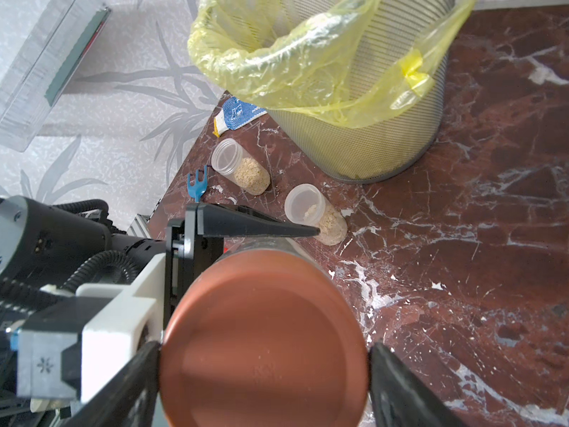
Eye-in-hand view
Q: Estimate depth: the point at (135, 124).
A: About 67.9 centimeters from the camera.
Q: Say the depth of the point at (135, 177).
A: 73.8 centimeters from the camera.
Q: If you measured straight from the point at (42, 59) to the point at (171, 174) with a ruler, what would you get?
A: Looks like 41.3 centimeters.
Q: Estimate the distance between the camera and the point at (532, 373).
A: About 27.3 centimeters.
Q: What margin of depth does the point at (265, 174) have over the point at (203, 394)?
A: The gap is 42.9 centimeters.
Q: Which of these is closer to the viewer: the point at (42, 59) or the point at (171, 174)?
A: It looks like the point at (42, 59) is nearer.
